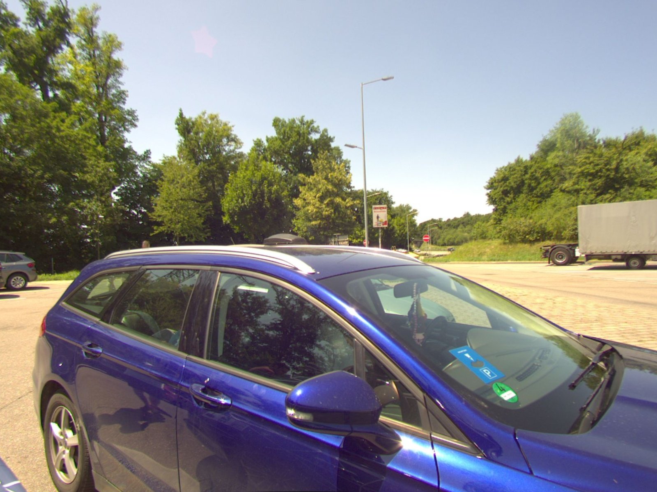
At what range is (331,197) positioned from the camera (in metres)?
24.1

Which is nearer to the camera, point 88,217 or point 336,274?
point 336,274

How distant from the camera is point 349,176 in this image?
2433cm

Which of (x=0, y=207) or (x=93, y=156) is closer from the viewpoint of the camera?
(x=0, y=207)

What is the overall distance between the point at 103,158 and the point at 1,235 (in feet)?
34.5

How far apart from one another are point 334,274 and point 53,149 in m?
29.4

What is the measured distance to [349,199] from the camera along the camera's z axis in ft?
76.4

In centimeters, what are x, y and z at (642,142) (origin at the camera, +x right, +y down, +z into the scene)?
(2930, -941, 4037)

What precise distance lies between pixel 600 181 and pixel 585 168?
1686 millimetres

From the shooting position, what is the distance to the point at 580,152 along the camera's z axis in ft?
151

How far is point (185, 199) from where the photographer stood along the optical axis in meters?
32.1

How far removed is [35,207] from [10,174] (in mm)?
2277

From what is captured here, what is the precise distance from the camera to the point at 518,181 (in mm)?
47332

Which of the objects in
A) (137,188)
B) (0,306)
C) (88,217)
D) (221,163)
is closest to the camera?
(0,306)

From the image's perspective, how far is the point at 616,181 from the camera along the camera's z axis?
1426 inches

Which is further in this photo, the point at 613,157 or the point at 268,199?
the point at 613,157

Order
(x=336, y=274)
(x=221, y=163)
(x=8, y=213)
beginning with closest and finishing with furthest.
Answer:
(x=336, y=274)
(x=8, y=213)
(x=221, y=163)

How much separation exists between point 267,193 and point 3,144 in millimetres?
18390

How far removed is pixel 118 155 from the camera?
3562cm

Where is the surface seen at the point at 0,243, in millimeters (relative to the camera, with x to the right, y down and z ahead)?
(-20562, -123, 24431)

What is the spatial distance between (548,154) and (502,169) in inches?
207

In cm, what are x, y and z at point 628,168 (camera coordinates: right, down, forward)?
(2504, -628, 3592)

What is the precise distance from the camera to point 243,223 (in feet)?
116
